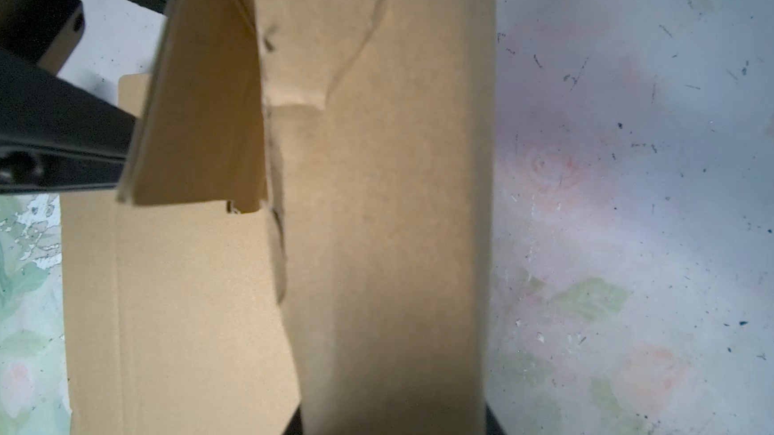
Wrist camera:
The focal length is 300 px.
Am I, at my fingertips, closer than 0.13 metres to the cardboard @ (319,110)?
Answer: yes
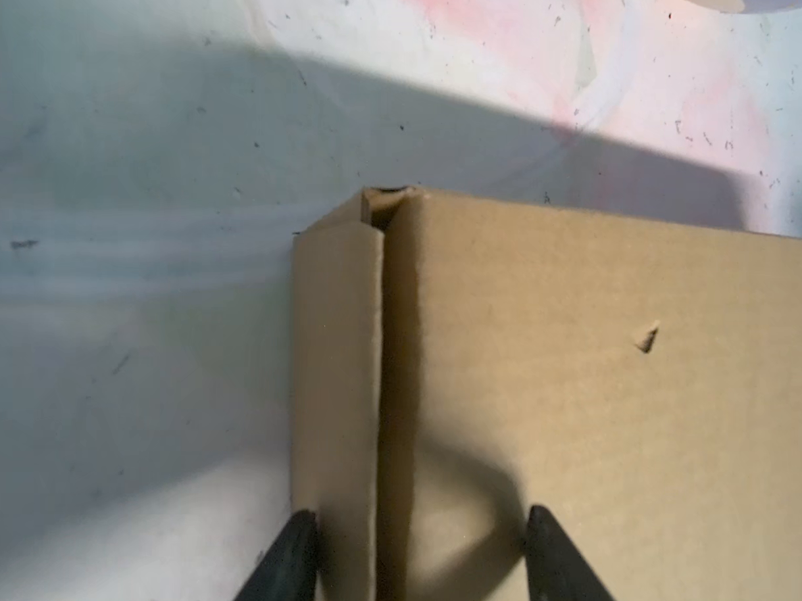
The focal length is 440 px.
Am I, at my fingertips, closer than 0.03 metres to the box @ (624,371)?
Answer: no
